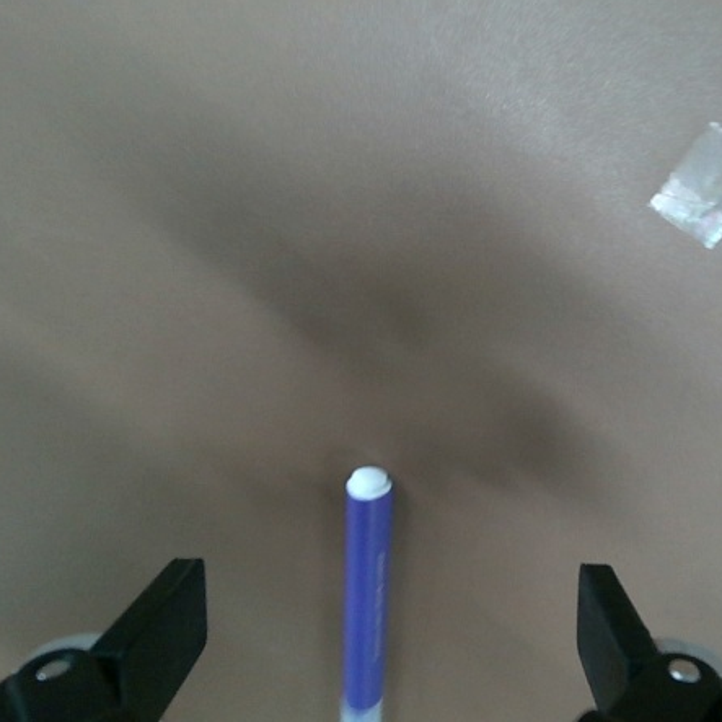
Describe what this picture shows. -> A purple marker with a white end lies on a plain brownish-grey surface between two black gripper fingers, with a piece of clear, shiny plastic at the right edge.
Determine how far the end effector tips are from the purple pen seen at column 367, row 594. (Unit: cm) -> 7.1 cm
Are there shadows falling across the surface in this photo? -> Yes, there are soft dark shadows across the surface.
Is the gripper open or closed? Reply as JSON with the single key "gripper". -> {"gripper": "open"}
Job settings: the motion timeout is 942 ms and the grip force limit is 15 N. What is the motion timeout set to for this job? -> The motion timeout is set to 942 ms.
